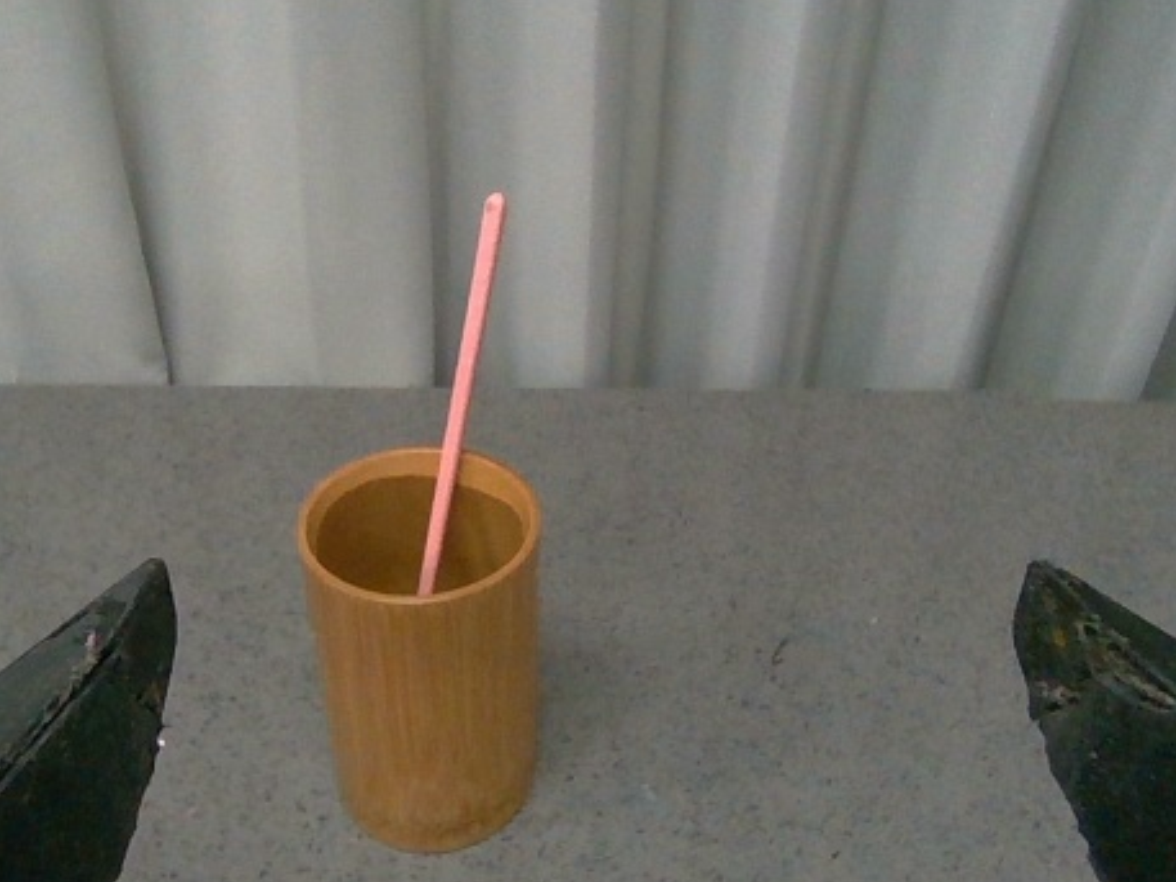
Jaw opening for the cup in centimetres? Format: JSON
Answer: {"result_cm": 7.5}
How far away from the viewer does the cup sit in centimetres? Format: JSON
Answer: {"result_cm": 33.0}
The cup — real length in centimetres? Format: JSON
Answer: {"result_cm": 14.7}
